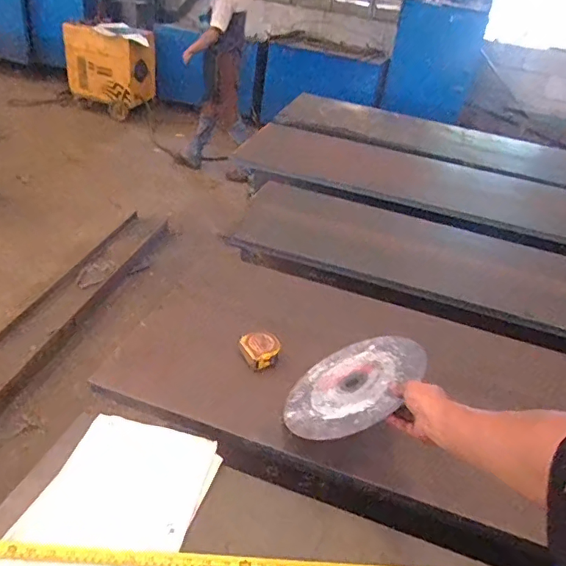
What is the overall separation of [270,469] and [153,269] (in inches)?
67.99

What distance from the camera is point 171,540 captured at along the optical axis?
0.666m

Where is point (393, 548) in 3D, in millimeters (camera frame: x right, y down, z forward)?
(162, 388, 709)

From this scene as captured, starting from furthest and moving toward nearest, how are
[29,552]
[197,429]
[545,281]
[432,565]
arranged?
[545,281]
[197,429]
[432,565]
[29,552]

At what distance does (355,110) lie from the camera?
244.6 cm

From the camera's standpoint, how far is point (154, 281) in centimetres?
233.3

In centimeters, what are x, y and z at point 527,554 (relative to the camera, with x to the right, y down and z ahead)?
(35.7, 39.7, 71.1)

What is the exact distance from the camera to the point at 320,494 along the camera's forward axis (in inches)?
29.67

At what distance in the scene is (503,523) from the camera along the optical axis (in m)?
0.733

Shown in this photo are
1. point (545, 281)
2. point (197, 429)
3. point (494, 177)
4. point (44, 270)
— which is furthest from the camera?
point (44, 270)

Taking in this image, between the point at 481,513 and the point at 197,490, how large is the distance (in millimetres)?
433

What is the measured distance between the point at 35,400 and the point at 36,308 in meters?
0.540

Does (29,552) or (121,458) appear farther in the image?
(121,458)

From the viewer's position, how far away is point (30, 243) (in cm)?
255.3

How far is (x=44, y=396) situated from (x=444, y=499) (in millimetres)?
1519

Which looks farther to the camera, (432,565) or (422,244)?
(422,244)

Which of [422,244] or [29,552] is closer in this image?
[29,552]

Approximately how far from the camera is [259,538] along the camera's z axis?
70.1 cm

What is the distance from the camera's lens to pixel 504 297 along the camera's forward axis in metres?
1.395

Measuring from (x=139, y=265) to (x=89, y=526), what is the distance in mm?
1730

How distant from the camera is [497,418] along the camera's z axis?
51.1 cm

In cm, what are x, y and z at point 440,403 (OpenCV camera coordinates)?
(19.9, 15.3, 61.7)

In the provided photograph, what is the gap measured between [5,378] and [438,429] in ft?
5.382
